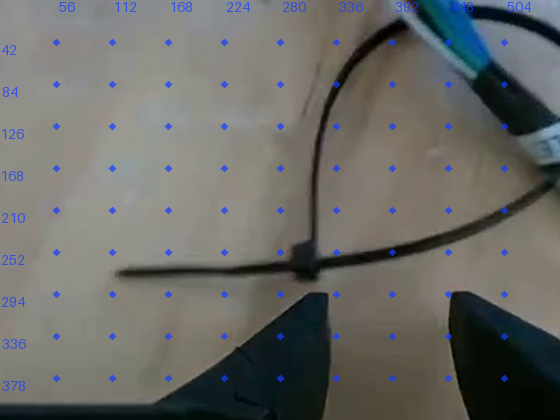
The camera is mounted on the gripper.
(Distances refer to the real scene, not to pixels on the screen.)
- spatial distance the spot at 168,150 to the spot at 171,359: 5.0 cm.
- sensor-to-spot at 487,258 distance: 11.7 cm.
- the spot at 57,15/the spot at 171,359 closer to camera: The spot at 171,359.
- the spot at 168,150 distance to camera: 12.4 cm.
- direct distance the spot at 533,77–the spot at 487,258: 6.1 cm.
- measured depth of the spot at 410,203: 12.2 cm.
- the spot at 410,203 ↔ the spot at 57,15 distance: 10.6 cm.
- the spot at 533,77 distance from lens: 13.9 cm.
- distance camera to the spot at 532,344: 7.1 cm.
